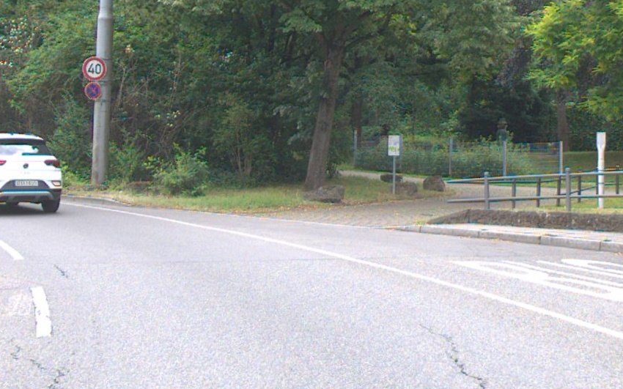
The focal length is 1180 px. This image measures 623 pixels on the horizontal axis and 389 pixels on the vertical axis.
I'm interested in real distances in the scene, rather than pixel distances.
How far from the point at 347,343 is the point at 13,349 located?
95.5 inches

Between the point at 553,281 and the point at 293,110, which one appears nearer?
the point at 553,281

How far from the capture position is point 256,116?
3295cm

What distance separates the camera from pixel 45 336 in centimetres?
927

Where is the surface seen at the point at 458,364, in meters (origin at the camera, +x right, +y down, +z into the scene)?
(0.98, 1.08, 7.96)

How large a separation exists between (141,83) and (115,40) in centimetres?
319

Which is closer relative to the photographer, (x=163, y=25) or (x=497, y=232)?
(x=497, y=232)

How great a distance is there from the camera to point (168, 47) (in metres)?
34.7

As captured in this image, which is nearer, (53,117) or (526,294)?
(526,294)

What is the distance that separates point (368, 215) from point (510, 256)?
28.6 ft

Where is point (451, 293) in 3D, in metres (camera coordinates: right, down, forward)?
(1.37, 0.92, 11.57)

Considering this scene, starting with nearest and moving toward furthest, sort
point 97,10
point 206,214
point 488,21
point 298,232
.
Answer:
point 298,232, point 206,214, point 488,21, point 97,10

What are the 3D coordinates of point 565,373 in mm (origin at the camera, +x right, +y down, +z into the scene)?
(1618, 1084, 7560)

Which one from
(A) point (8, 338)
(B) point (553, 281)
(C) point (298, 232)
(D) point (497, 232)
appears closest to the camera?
(A) point (8, 338)

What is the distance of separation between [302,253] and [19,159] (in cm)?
911

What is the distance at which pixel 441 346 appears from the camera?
28.3 ft

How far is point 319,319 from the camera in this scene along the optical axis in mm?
9970

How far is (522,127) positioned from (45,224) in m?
41.4

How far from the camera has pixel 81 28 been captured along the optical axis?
33663mm

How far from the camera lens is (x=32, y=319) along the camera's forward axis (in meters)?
10.0

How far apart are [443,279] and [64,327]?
4530mm

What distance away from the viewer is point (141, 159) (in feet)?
103

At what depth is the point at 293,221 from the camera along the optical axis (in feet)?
73.3
